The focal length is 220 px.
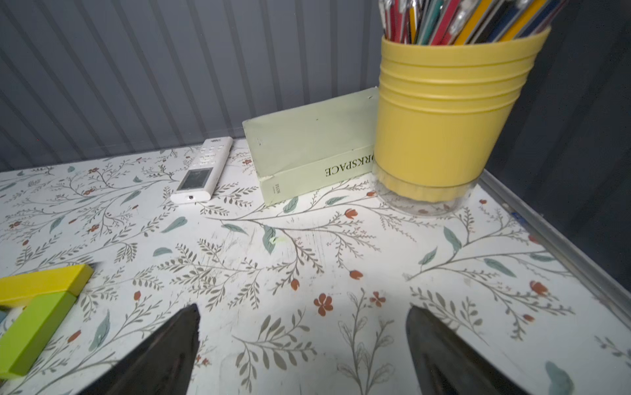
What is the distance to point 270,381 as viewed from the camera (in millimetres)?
156

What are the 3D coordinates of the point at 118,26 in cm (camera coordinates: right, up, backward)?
(-31.0, 25.8, -36.5)

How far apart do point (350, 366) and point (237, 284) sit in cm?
11.8

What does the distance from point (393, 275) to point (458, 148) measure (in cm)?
11.7

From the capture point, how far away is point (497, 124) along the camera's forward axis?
17.5cm

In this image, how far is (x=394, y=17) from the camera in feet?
0.541

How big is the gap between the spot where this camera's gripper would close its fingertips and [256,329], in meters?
0.110

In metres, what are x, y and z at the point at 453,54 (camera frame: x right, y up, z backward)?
(0.098, 0.086, -0.147)

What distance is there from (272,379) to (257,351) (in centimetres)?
2.2

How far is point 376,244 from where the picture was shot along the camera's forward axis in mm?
229

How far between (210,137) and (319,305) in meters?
0.426

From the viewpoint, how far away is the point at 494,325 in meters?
0.166

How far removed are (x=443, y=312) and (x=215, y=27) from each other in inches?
18.85

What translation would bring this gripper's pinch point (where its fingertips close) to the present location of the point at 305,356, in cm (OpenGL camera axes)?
(-0.1, -6.2, -6.9)

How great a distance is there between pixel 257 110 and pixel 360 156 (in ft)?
0.869

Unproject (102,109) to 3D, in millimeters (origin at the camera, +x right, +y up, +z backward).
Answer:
(-408, 158, -443)

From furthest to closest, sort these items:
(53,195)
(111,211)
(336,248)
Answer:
(53,195) → (111,211) → (336,248)

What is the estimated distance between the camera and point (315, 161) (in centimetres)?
28.1

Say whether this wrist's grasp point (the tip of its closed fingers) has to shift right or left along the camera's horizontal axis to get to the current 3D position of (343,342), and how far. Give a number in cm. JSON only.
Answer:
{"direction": "right", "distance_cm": 2.8}

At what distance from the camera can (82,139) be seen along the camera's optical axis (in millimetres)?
477

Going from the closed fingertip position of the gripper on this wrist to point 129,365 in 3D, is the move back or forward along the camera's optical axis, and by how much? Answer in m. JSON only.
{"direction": "back", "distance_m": 0.032}

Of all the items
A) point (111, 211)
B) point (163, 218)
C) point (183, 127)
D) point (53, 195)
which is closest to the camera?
point (163, 218)

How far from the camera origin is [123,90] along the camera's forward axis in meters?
0.424

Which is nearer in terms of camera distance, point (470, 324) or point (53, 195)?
point (470, 324)

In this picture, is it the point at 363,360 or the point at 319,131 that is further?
the point at 319,131

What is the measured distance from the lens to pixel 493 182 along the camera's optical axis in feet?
0.961

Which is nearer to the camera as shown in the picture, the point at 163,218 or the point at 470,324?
the point at 470,324
